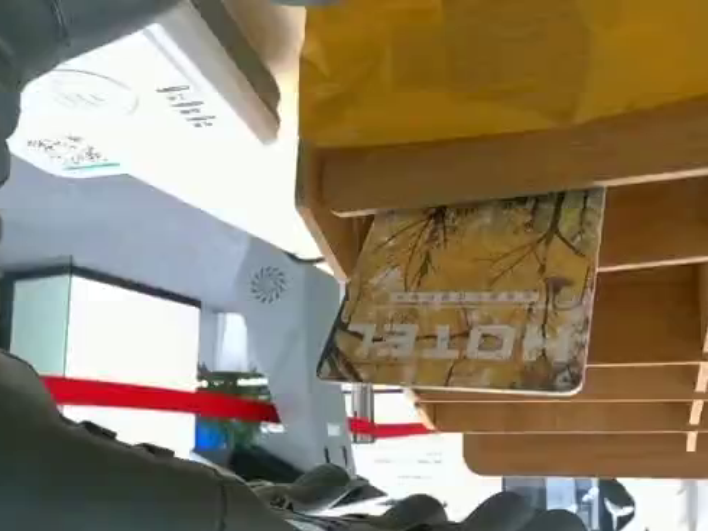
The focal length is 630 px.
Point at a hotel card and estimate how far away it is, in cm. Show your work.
Position in the image: (467, 288)
Edges: (347, 286), (591, 291)
Apparent size = √((591 - 347)² + (291 - 286)²) = 244 px
Real size ≈ 5.5 cm
Depth = focal length · real size / apparent size = 630 · 5.5 / 244 = 14.2 cm
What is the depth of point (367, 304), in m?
0.141
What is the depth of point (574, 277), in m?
0.127
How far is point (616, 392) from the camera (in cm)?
22.5
